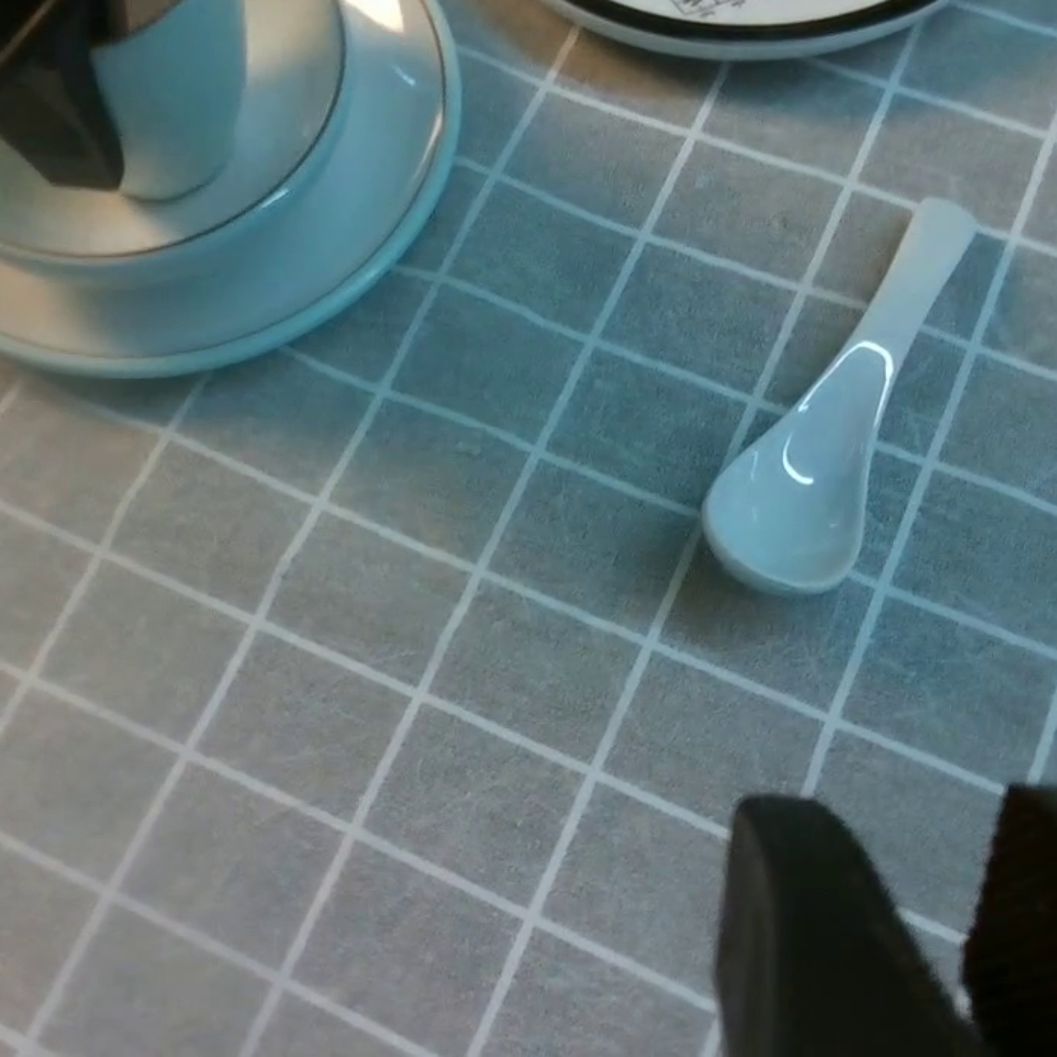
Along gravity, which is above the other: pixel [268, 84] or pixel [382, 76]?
Pixel [268, 84].

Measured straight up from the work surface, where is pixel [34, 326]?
Approx. 1.6 cm.

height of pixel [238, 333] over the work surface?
Approx. 1.7 cm.

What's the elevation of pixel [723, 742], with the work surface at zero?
Approx. 0.0 cm.

